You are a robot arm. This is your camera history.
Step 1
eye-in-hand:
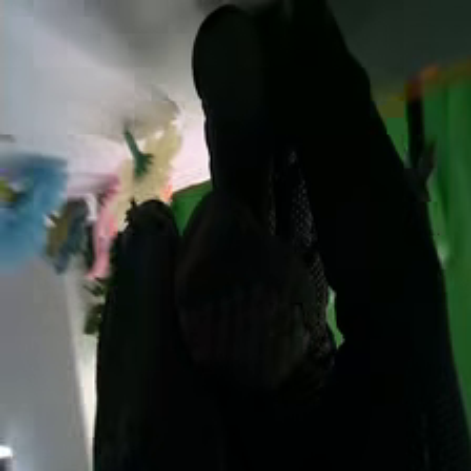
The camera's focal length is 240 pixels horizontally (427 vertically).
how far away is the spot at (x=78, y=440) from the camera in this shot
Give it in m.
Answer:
Estimated at 2.74 meters.
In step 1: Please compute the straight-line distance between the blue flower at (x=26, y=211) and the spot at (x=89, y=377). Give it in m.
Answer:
That's roughly 3.27 meters.
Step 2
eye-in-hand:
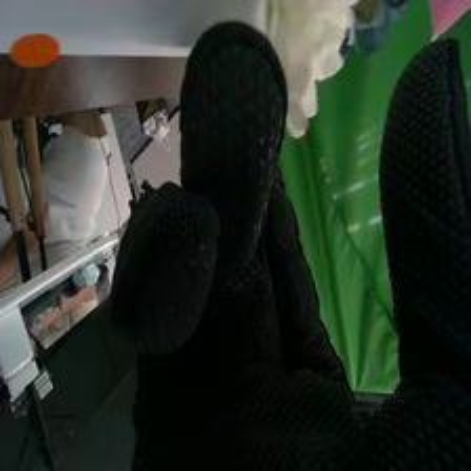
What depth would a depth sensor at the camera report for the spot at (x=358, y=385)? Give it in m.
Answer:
Approximately 1.29 meters.
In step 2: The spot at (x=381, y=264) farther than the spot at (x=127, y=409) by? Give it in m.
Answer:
The spot at (x=381, y=264) is farther by 0.46 meters.
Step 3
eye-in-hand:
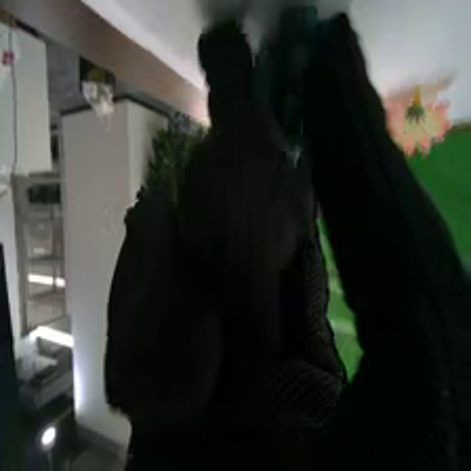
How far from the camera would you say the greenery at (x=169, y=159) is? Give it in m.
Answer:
Close to 3.00 meters.
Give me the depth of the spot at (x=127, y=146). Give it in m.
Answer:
Estimated at 2.81 meters.
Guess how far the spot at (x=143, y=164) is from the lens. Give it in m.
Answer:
The depth is 2.98 meters.
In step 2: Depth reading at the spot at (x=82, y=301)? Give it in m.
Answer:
That's 0.72 meters.
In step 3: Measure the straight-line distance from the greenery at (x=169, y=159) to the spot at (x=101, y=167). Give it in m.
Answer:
My estimate is 0.82 meters.
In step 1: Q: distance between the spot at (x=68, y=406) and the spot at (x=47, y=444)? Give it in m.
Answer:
Roughly 0.37 meters in a straight line.
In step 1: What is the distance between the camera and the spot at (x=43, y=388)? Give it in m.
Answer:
I'd say 2.75 meters.
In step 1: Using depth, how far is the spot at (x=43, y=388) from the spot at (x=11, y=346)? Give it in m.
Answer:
Looks like 0.46 meters.
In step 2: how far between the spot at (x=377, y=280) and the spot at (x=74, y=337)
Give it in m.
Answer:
Roughly 1.29 meters in a straight line.
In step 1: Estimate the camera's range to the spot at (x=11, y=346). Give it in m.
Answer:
I'd say 2.76 meters.
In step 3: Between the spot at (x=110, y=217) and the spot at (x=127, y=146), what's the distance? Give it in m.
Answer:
That's roughly 0.55 meters.
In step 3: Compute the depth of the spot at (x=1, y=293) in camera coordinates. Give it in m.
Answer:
The spot at (x=1, y=293) sits about 0.64 meters away.
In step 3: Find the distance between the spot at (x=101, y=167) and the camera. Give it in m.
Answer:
That's 2.92 meters.
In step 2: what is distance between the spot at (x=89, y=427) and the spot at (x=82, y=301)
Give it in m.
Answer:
It comes to 0.21 meters.
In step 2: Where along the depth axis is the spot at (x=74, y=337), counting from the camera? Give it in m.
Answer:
0.68 meters or so.
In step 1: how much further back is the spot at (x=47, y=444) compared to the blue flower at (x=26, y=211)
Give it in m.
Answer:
2.64 meters, approximately.
